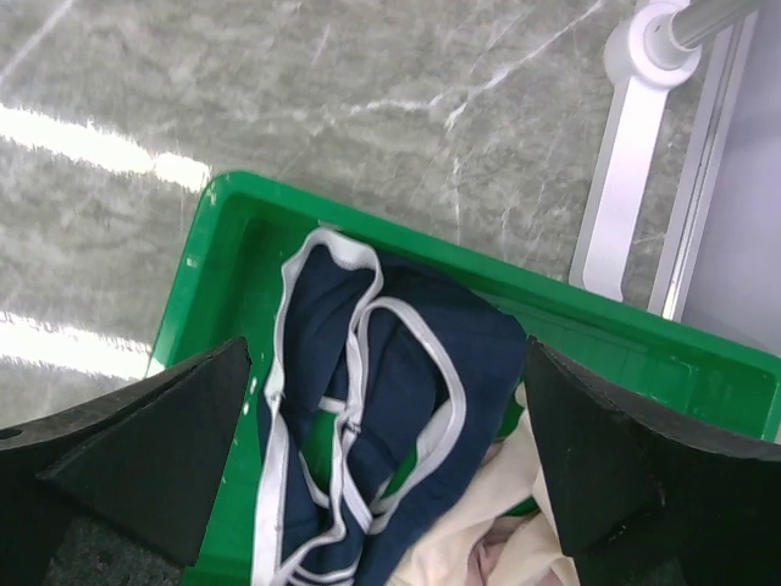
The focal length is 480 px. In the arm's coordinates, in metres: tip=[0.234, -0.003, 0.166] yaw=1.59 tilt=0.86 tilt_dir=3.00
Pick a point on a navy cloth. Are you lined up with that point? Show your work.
Navy cloth: at (483, 341)
Spot straight below the gripper: (350, 315)
Offset right in the picture ~ 0.074 m
Offset up in the picture ~ -0.014 m
Picture right, in the arm's axes = (cos(yaw), sin(yaw)) = (cos(1.59), sin(1.59)) = (-0.019, 1.000)
Picture up, in the arm's axes = (-sin(yaw), cos(yaw)) = (-1.000, -0.019)
Move = offset right * picture right + offset up * picture up = 0.074 * (-0.019, 1.000) + (-0.014) * (-1.000, -0.019) = (0.013, 0.074) m
New position = tip + move = (0.234, -0.003) + (0.013, 0.074) = (0.247, 0.071) m
Length of the move = sqrt(0.013**2 + 0.074**2) = 0.075 m
Lined up (within 0.02 m)? 0.075 >= 0.02, so no
